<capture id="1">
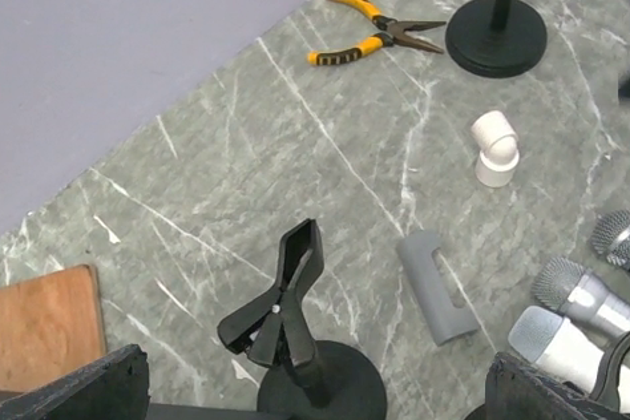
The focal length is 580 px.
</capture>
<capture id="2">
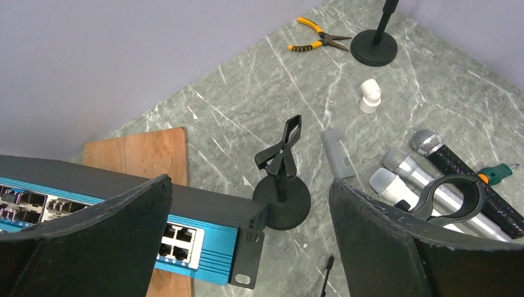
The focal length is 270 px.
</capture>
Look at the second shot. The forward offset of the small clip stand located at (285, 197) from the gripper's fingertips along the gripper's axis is 0.157 m.
